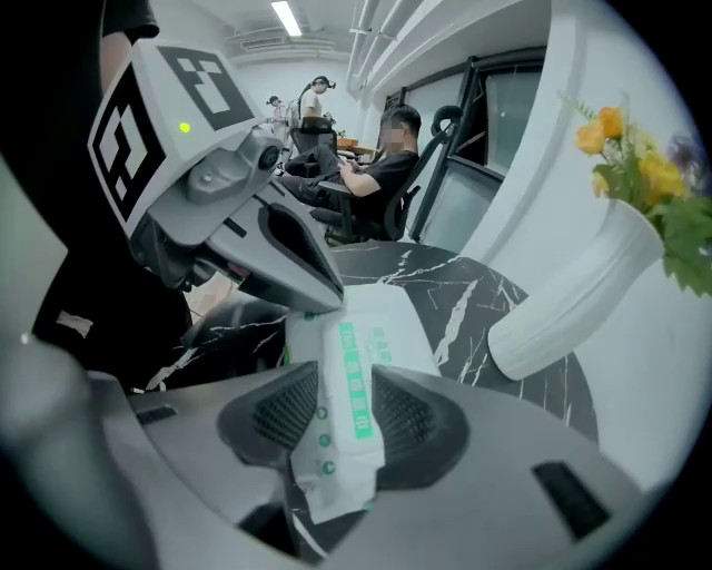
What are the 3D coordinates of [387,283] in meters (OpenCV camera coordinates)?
(0.060, 0.000, 0.246)

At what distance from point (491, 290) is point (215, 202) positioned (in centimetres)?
42.6

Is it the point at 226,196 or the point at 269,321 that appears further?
the point at 269,321

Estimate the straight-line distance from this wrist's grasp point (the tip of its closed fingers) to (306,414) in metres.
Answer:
0.043

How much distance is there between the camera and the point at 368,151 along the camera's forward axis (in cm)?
191.5

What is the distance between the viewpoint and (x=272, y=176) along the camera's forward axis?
11.3cm

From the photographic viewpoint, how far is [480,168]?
2.500ft

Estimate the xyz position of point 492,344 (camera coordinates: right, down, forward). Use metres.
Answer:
(0.204, 0.087, 0.184)

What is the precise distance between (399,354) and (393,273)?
164 mm

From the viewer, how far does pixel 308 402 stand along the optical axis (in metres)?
0.098

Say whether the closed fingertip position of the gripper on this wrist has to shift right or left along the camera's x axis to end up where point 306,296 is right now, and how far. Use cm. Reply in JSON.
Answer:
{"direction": "left", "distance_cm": 2.0}

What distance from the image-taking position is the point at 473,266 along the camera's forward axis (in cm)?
32.9

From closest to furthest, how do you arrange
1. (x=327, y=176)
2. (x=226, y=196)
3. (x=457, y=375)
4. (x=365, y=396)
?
1. (x=226, y=196)
2. (x=365, y=396)
3. (x=457, y=375)
4. (x=327, y=176)

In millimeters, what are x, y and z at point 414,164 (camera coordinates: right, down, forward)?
(320, -569, 668)

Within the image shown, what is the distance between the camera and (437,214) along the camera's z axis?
1.351 meters

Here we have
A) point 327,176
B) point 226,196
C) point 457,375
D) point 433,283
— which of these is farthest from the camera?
point 327,176

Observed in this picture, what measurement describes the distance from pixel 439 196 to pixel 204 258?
171.5 centimetres

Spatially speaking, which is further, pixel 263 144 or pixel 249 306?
pixel 249 306

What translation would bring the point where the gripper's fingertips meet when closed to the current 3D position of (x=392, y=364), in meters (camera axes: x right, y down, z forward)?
(0.041, 0.009, 0.011)

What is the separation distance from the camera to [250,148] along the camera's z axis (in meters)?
0.073

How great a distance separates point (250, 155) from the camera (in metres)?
0.075

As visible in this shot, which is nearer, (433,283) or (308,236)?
(308,236)

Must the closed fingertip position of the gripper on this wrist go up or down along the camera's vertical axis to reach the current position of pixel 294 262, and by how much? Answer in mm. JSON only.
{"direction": "up", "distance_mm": 67}

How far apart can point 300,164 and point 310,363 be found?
1.548m

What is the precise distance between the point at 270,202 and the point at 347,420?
0.156 meters

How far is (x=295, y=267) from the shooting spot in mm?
105

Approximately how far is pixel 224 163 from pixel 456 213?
1.476 meters
